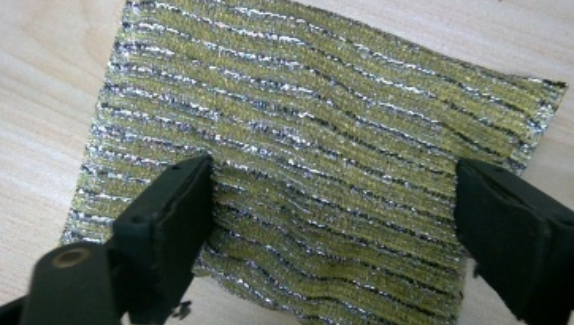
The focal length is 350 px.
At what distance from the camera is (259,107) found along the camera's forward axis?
0.354 feet

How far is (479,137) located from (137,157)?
9.2 cm

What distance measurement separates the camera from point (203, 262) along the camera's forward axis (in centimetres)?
9.7

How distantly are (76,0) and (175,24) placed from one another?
39mm

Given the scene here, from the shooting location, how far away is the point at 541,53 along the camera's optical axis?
104 mm

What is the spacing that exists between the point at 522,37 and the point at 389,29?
42mm

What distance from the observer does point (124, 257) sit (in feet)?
0.214

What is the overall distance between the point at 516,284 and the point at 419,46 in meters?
0.073

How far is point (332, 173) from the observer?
0.093m

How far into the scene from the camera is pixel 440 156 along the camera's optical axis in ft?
0.293

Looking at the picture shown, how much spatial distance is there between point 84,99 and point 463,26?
0.128 m

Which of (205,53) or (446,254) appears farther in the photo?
(205,53)

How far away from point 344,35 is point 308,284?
0.076 m

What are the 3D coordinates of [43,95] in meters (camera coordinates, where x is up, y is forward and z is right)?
(0.023, 0.121, -0.083)

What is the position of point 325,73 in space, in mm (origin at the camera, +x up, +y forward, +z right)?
(28, 107, 12)

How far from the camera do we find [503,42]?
105mm

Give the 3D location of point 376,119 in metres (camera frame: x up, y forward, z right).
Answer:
(0.012, 0.092, 0.024)

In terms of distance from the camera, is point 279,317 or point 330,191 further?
point 279,317

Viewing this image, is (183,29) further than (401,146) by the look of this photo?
Yes

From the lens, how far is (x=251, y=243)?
0.094 metres

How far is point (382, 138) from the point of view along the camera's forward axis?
91 millimetres
